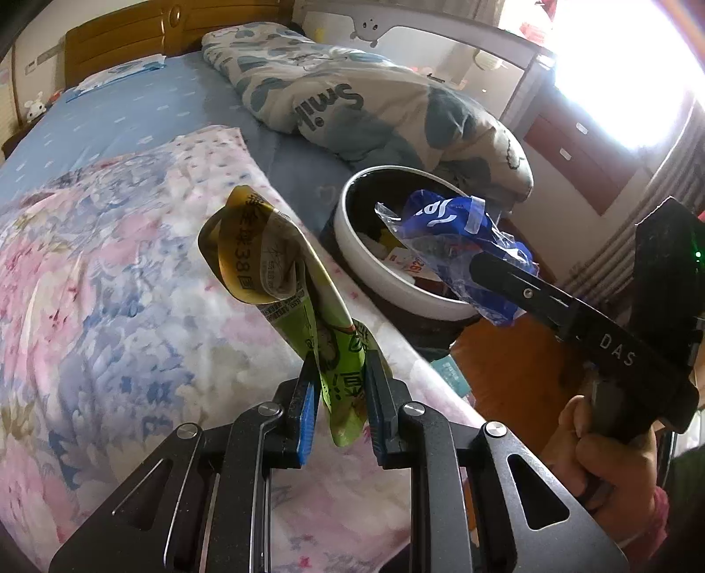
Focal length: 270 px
[request] Tell me whether point (549, 350) is closer to the camera than point (504, 433). Answer yes or no.
[reply] no
[request] Distance of point (327, 351) from the lens?
[reply] 4.1 inches
[request] Quick one: point (296, 474) nearer the lens than point (546, 368)? Answer yes or no.
[reply] yes
[request] Find the depth of point (390, 118).
[reply] 15.2 inches
[request] How far from the camera would you say point (354, 296) is?
[reply] 8.4 inches
